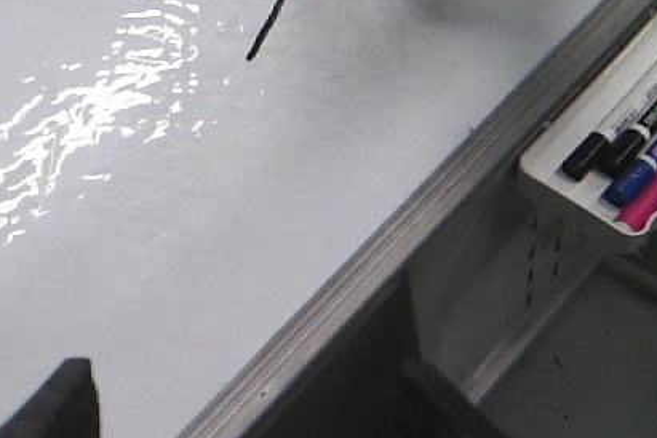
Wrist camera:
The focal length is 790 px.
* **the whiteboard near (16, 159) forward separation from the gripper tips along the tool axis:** 16.1 cm
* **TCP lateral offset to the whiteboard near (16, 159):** left by 7.5 cm
